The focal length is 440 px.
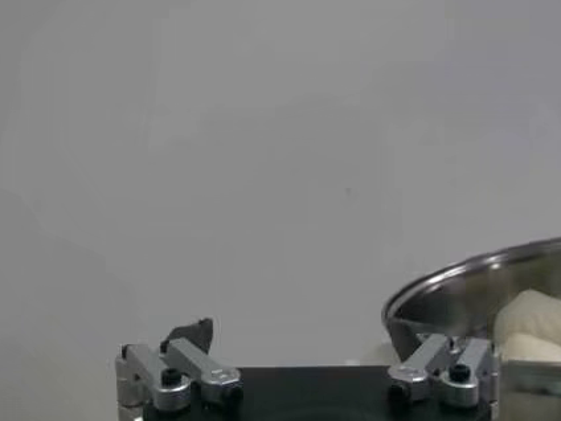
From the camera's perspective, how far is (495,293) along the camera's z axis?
1.467ft

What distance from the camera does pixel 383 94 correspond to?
0.640 m

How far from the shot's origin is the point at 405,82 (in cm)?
64.1

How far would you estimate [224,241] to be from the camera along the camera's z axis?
0.635 meters

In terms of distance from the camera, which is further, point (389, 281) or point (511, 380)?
point (389, 281)

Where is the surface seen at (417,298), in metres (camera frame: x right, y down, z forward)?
(0.132, 0.085, 0.416)

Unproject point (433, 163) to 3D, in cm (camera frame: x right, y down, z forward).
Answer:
(22.6, -6.9, 64.5)

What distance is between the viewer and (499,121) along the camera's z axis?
648mm

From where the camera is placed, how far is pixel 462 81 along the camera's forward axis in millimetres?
644

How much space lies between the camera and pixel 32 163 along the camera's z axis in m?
0.623

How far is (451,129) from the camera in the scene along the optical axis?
2.116ft

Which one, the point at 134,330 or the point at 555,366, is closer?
the point at 555,366

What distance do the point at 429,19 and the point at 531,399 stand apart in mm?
570

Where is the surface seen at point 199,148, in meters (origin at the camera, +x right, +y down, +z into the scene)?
(-0.118, -0.088, 0.632)

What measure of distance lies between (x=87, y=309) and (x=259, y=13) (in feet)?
1.624

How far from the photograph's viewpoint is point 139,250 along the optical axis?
2.069 ft

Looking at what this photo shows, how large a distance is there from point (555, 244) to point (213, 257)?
1.403 feet

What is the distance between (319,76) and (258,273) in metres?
0.300

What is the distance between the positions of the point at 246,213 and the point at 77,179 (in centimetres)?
24.9

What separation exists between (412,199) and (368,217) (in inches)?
2.78

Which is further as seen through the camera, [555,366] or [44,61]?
[44,61]
